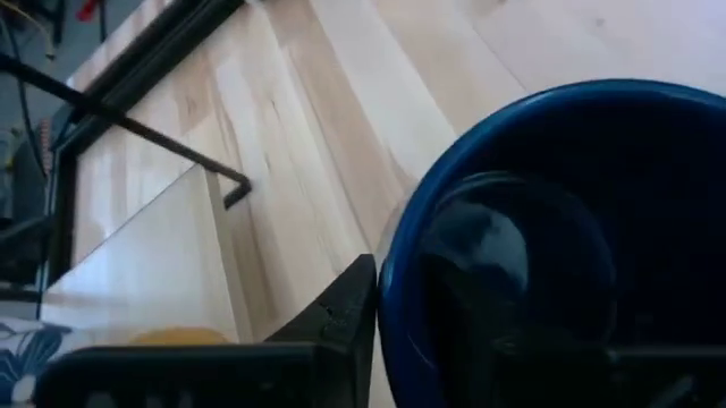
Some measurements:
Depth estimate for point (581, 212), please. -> Its depth is about 5.4 in.
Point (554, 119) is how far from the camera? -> Point (554, 119) sits about 3.9 in away.
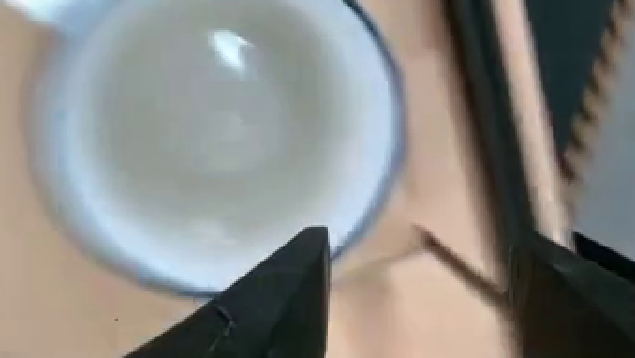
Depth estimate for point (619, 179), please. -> Its depth is about 53.4 in.
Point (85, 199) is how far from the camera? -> Point (85, 199) sits about 9.4 in away.
